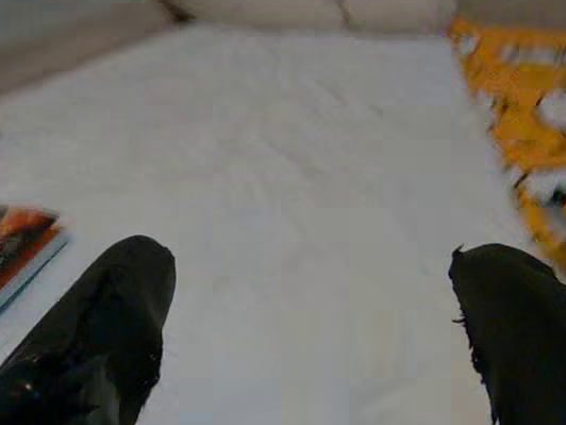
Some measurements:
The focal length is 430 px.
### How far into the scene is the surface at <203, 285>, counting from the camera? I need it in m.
Looks like 0.344 metres.

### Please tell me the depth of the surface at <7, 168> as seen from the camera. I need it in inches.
It's roughly 19.4 inches from the lens.

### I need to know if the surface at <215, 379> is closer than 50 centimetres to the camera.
Yes.

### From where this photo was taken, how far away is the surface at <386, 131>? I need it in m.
0.591 metres.

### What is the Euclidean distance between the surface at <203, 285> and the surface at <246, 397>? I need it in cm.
Approximately 10.4 centimetres.

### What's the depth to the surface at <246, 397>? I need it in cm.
I'd say 26.7 centimetres.

